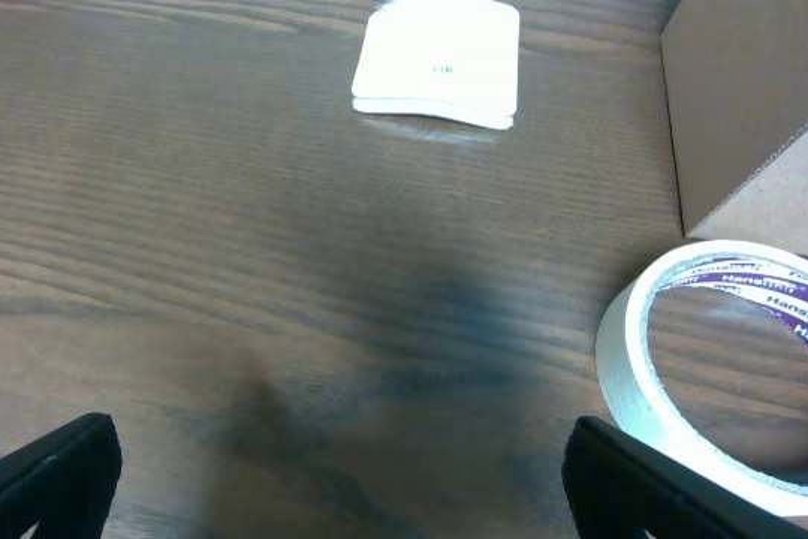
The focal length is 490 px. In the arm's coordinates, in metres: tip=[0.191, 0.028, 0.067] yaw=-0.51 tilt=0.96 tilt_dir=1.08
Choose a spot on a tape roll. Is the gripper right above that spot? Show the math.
Tape roll: at (750, 270)
Spot straight below the gripper: (341, 482)
Error right in the picture ≈ 0.151 m
Error up in the picture ≈ 0.070 m
Picture right, in the arm's axes = (cos(yaw), sin(yaw)) = (cos(-0.51), sin(-0.51)) = (0.873, -0.488)
Picture up, in the arm's axes = (-sin(yaw), cos(yaw)) = (0.488, 0.873)
Move = error right × picture right + error up × picture up = 0.151 × (0.873, -0.488) + 0.070 × (0.488, 0.873) = (0.166, -0.013) m
New position = tip + move = (0.191, 0.028) + (0.166, -0.013) = (0.357, 0.015) m
Distance to move = √(0.166² + (-0.013)²) = 0.167 m
Lined up (within 0.02 m)? 0.167 ≥ 0.02, so no
